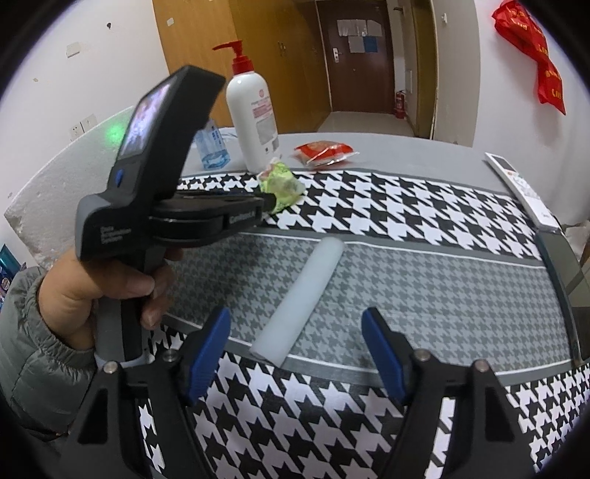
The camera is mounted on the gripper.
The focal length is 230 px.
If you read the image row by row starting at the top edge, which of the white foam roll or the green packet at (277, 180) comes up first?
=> The green packet.
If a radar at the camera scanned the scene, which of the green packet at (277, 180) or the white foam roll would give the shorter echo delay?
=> The white foam roll.
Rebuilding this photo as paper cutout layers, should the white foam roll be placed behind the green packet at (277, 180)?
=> No.
